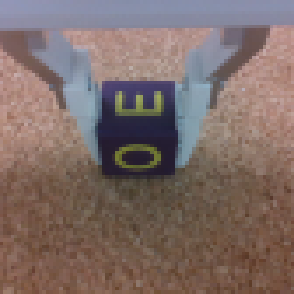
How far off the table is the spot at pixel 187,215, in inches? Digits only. 0.0
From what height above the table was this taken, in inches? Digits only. 6.0
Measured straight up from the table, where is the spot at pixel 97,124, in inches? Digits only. 1.2
